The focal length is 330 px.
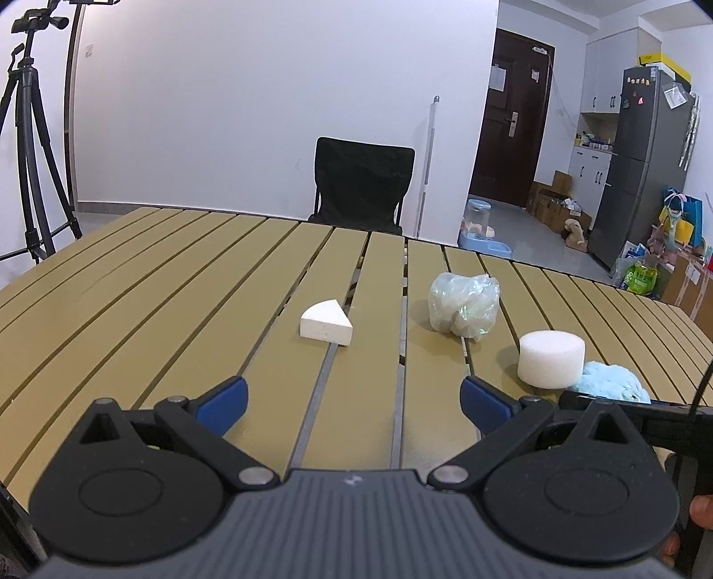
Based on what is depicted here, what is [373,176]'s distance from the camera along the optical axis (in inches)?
44.68

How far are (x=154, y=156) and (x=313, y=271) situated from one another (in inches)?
77.00

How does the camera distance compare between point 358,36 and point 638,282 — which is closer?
point 358,36

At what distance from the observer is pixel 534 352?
235mm

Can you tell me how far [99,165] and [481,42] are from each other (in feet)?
8.371

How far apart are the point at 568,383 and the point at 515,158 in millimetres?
3921

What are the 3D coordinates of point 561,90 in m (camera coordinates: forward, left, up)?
(2.780, -2.422, 2.448)

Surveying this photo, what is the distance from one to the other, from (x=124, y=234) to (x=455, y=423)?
529mm

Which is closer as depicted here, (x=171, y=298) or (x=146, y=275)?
(x=171, y=298)

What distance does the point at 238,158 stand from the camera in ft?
5.332

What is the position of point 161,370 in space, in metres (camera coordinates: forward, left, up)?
(0.218, 0.148, -0.055)

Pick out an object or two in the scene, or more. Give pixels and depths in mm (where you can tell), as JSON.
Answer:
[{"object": "white foam cylinder", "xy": [551, 359], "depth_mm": 225}, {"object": "tripod", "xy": [31, 134]}, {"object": "white foam wedge", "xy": [326, 322], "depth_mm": 270}, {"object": "crumpled clear plastic bag", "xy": [464, 307]}, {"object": "black chair", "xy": [361, 187], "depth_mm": 1160}, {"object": "slatted tan table", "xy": [134, 285], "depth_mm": 314}]

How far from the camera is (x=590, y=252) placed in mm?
2433

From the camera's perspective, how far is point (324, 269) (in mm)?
398

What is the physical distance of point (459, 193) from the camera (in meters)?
1.558

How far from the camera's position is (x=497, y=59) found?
2.797m

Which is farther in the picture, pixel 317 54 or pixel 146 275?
pixel 317 54

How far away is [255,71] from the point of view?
1.381m
